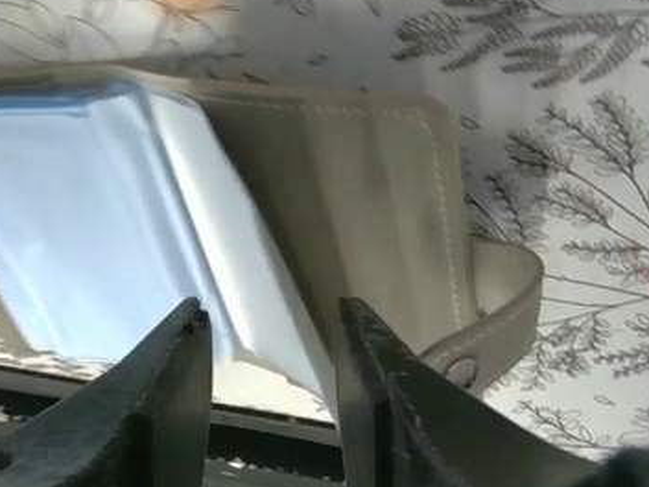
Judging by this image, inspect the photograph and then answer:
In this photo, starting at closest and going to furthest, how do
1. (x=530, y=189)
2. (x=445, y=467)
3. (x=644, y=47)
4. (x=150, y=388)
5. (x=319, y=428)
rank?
(x=445, y=467)
(x=150, y=388)
(x=644, y=47)
(x=530, y=189)
(x=319, y=428)

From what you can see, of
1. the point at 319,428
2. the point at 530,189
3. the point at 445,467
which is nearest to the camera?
the point at 445,467

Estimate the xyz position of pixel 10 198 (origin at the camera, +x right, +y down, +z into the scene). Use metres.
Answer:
(-0.085, -0.012, 0.210)

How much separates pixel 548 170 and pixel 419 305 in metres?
0.045

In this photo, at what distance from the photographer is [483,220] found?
0.194m

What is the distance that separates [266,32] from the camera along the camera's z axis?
171 mm

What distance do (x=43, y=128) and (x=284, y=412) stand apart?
128 millimetres

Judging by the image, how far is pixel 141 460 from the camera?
0.316 feet

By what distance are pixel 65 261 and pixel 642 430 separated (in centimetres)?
17.1

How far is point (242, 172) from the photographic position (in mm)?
185

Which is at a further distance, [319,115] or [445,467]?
[319,115]

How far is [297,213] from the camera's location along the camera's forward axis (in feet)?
0.615

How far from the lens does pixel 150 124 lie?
0.186 metres

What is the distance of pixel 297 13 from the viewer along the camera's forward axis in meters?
0.167

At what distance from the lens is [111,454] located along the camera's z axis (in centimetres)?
8.1

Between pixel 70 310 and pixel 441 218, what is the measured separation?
0.392ft

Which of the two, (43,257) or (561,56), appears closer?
(561,56)

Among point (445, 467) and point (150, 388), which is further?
point (150, 388)

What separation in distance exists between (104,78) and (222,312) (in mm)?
76

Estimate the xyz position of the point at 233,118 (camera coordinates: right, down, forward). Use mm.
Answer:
(-21, -28, 180)

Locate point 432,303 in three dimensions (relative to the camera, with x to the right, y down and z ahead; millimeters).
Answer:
(26, 14, 197)

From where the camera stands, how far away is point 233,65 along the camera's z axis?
179 mm

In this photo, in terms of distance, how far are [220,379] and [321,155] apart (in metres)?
0.111
